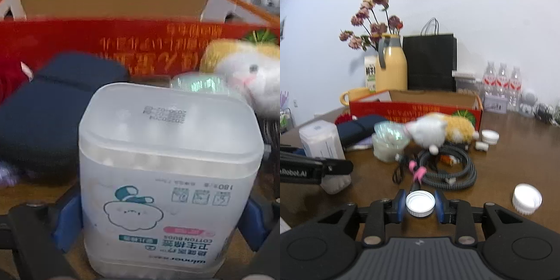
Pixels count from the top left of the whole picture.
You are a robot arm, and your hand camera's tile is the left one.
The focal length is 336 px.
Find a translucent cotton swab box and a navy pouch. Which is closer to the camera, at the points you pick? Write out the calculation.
Translucent cotton swab box: pixel (168, 163), depth ≈ 10.0 cm
Navy pouch: pixel (47, 109), depth ≈ 20.3 cm
Comparison: 10.0 < 20.3
Closer to the camera: translucent cotton swab box
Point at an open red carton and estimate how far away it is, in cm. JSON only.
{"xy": [118, 38], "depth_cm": 30.6}
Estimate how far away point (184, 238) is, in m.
0.114
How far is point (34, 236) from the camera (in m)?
0.077
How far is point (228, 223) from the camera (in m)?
0.111
